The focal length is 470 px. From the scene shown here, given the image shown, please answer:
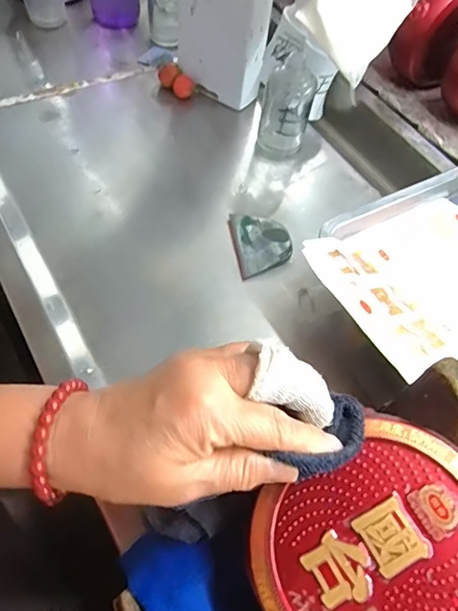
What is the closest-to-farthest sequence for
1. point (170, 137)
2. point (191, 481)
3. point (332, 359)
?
point (191, 481)
point (332, 359)
point (170, 137)

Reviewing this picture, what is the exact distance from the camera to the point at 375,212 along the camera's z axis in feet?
1.484

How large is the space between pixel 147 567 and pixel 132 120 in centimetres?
56.9

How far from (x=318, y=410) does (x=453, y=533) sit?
89mm

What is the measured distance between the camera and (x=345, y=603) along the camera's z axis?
0.770 feet

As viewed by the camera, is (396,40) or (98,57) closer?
(396,40)

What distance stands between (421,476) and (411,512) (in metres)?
0.019

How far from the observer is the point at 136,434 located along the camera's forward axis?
21.9 centimetres

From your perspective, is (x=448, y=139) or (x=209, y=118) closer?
(x=448, y=139)

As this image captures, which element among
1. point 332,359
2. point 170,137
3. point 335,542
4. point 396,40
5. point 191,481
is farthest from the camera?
point 170,137

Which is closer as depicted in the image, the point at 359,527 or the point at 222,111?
the point at 359,527

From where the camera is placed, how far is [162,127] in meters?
0.666

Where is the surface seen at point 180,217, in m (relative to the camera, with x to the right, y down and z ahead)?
(-0.076, -0.139, 0.742)

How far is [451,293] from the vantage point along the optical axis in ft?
1.417

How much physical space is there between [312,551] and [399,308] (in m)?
0.215

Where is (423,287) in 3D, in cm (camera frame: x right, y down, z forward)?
(17.8, -1.6, 42.9)

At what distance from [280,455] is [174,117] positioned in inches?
21.74

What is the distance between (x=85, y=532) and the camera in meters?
0.449

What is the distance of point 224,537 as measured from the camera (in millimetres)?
282

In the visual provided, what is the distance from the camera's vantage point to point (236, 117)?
63.7 centimetres

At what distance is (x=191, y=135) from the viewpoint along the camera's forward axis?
26.23 inches

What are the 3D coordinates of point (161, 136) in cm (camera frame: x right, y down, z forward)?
(-9.6, -24.2, 67.2)

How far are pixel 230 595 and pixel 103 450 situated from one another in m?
0.131
